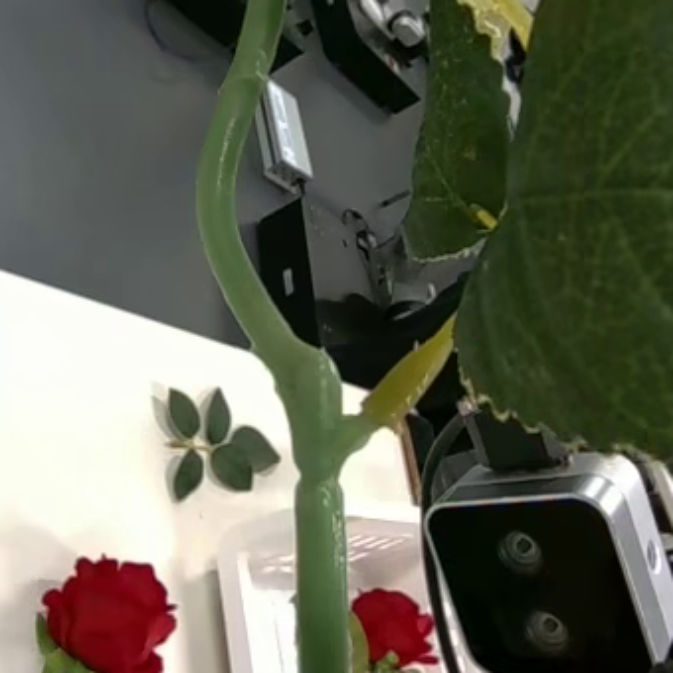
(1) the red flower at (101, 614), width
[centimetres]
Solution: 6.9
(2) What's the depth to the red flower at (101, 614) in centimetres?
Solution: 45.8
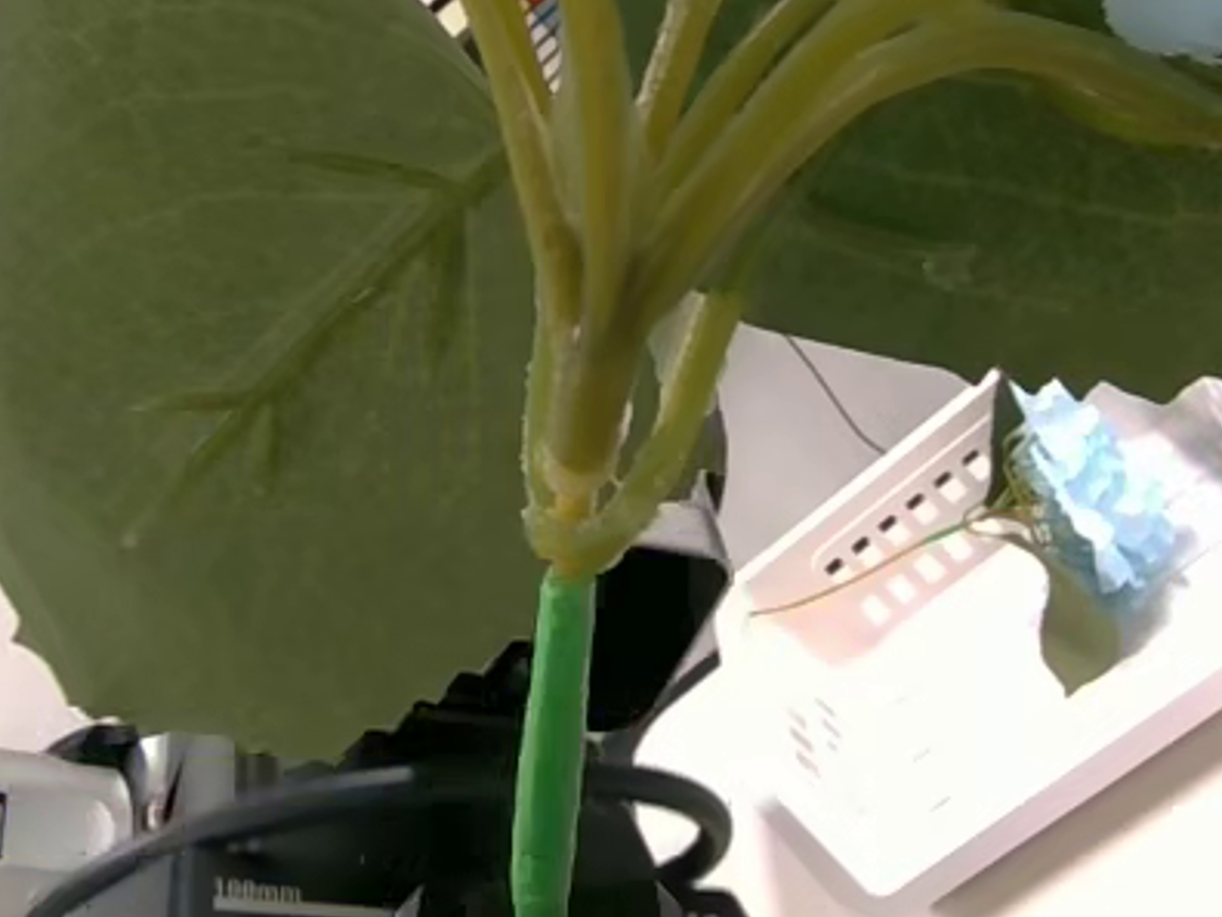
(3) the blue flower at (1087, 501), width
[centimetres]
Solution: 6.9
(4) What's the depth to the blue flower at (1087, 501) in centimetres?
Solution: 70.7
